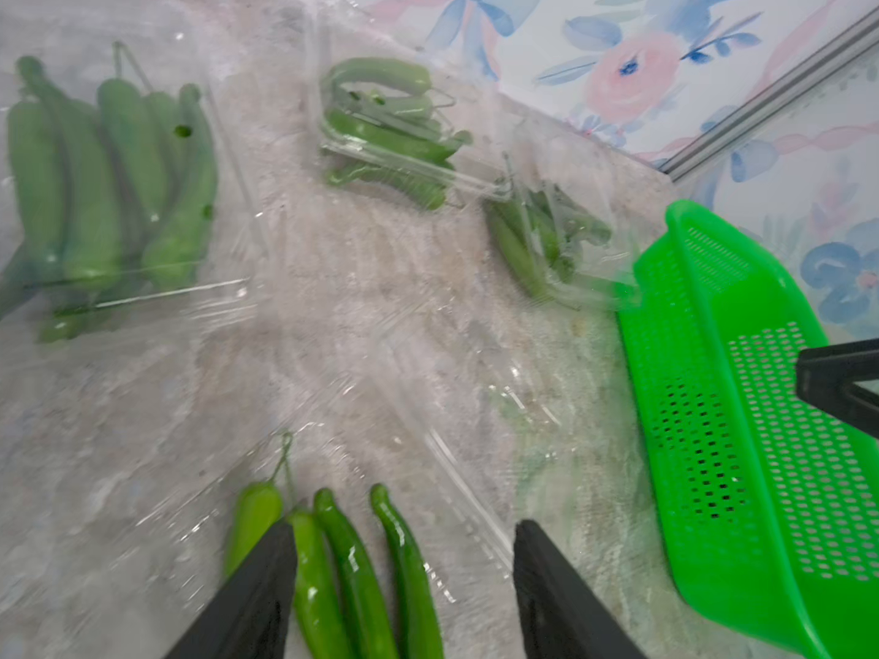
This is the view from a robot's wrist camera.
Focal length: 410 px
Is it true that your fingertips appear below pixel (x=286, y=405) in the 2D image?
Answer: Yes.
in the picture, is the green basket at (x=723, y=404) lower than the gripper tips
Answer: No.
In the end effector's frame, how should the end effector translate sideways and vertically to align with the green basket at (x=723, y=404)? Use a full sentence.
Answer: The alignment correction needed for the green basket at (x=723, y=404) in the gripper frame is 23.6 cm to the right and 11.3 cm down.
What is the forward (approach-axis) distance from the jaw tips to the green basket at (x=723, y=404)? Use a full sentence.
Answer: The approach depth from the fingertips to the green basket at (x=723, y=404) is about 17.8 cm.
